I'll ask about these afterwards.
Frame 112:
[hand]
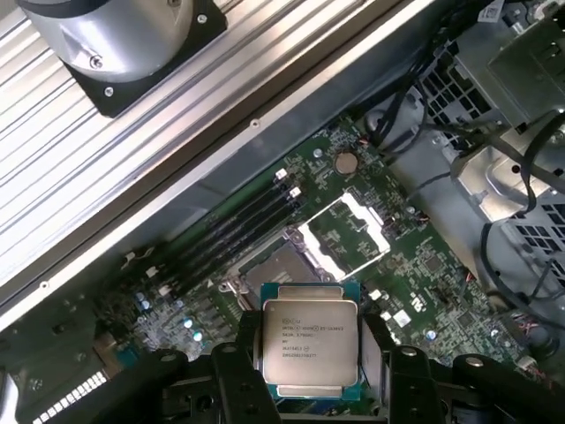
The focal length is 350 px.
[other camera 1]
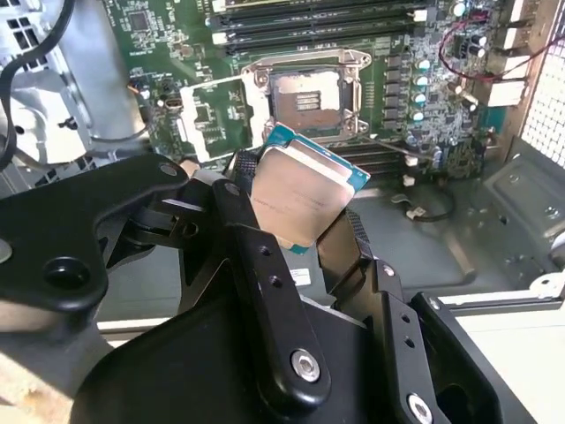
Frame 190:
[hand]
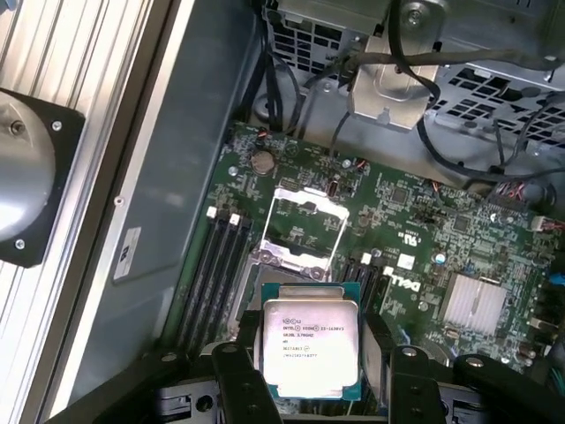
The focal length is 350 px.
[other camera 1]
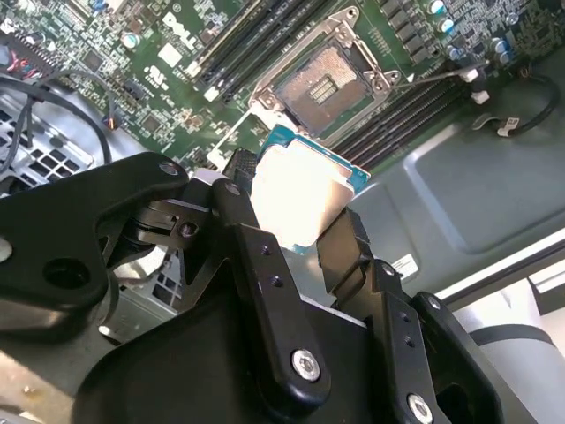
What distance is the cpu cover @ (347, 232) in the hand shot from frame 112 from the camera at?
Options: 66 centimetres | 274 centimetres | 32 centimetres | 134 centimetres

32 centimetres

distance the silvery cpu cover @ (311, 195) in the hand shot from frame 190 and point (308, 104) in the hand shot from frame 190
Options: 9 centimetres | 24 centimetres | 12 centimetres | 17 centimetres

9 centimetres

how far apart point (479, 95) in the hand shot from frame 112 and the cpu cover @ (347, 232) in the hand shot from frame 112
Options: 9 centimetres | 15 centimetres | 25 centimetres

15 centimetres

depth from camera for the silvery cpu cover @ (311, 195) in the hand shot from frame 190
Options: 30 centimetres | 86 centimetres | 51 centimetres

30 centimetres

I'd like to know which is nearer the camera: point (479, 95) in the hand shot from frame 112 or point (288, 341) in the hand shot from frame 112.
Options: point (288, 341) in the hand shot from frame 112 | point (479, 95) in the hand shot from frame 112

point (288, 341) in the hand shot from frame 112

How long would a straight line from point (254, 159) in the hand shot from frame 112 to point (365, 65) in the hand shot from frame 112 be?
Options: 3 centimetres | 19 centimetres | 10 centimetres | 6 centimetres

10 centimetres

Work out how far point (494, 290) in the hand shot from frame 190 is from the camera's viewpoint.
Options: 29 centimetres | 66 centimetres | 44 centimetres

29 centimetres

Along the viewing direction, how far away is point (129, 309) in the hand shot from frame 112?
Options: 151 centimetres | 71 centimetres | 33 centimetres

33 centimetres

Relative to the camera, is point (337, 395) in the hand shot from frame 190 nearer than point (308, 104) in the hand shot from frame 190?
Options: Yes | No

Yes

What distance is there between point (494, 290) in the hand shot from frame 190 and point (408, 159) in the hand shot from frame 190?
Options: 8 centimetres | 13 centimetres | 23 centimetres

13 centimetres

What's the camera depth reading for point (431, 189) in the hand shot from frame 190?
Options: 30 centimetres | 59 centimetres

30 centimetres

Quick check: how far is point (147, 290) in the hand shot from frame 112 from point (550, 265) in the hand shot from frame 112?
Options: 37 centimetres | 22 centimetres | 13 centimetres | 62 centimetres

37 centimetres

